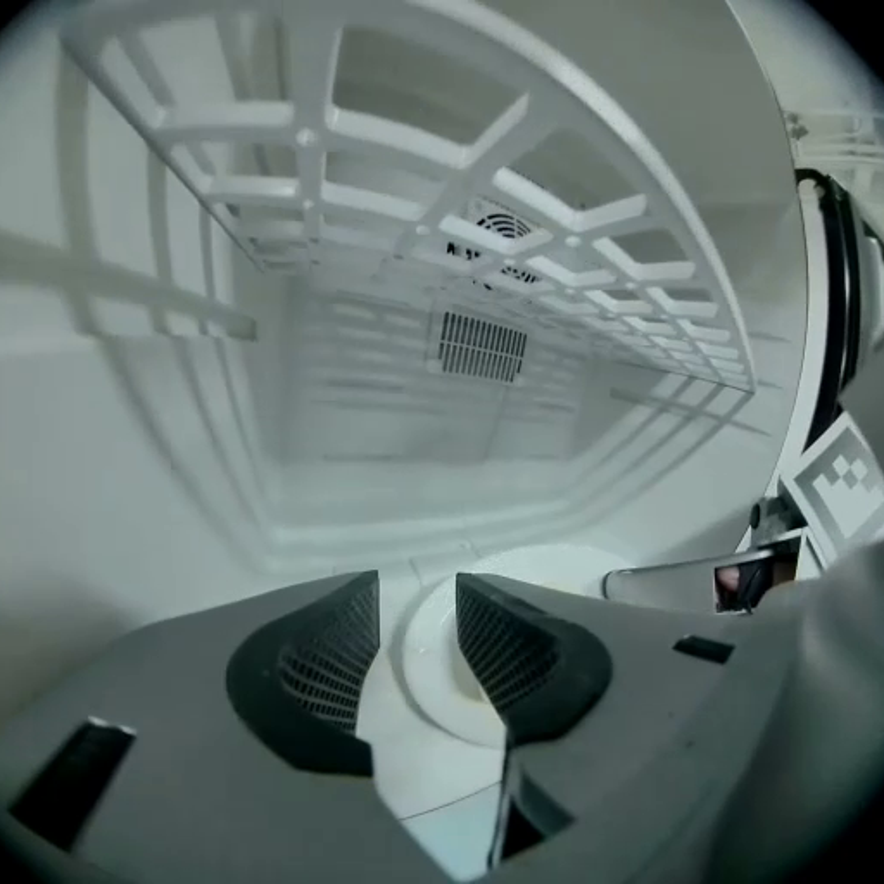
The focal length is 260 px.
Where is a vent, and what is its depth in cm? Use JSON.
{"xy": [475, 344], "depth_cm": 20.7}
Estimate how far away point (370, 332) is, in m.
0.176
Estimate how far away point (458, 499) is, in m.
0.257
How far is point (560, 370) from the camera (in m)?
0.248
